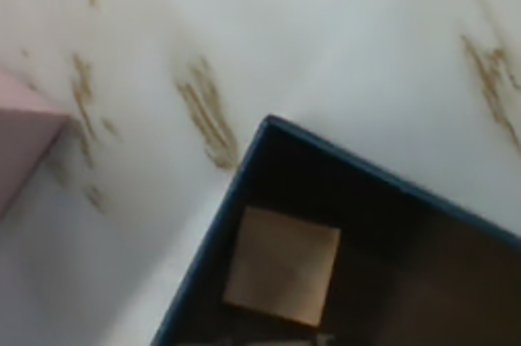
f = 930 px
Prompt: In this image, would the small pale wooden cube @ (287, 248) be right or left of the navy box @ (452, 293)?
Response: left

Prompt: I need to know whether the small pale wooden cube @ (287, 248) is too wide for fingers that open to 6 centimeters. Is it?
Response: no

